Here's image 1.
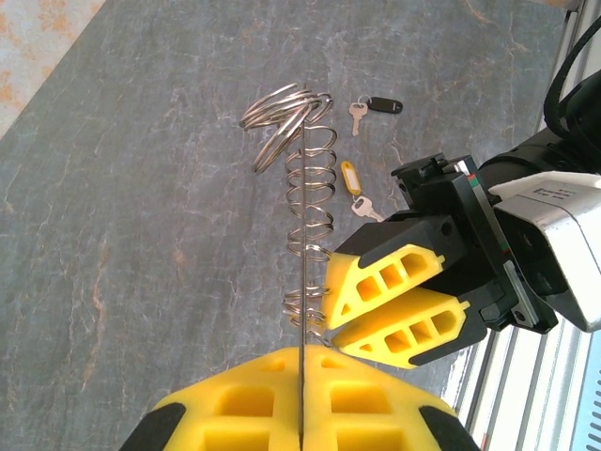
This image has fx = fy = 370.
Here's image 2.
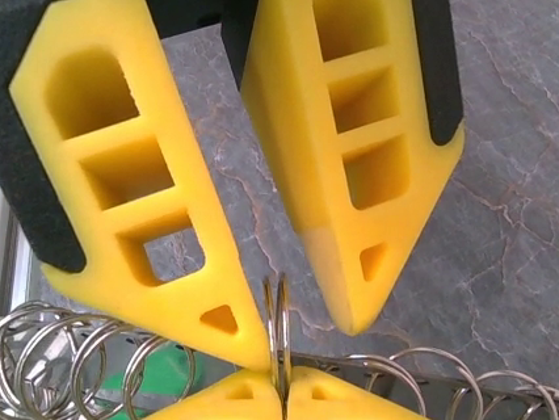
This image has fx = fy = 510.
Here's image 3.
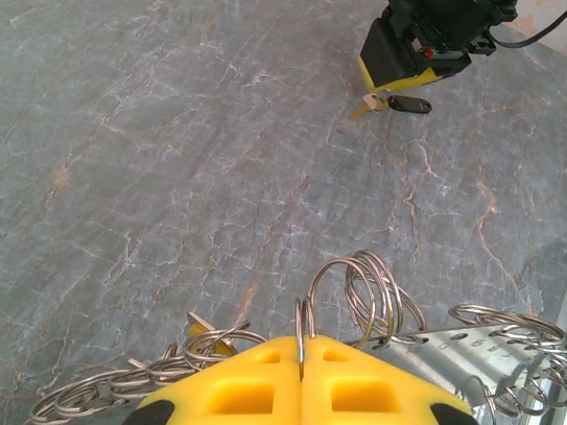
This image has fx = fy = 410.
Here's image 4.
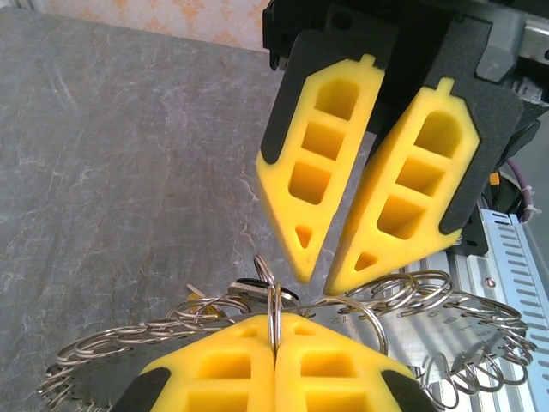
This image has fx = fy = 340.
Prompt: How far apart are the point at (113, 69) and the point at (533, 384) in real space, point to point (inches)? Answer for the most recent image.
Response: 24.5 inches

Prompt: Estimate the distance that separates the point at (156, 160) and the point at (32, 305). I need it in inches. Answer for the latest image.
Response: 7.5 inches

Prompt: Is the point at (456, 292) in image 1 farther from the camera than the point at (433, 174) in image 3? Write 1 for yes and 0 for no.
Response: 0

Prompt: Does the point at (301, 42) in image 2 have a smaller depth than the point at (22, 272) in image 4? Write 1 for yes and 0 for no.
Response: 1

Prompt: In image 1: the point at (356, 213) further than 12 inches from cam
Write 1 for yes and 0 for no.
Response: 1

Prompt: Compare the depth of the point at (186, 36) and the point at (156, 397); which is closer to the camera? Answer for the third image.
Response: the point at (156, 397)

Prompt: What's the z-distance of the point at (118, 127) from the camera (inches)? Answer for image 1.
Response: 21.2 inches

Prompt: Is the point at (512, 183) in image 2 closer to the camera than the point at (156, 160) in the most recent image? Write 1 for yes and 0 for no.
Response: 1

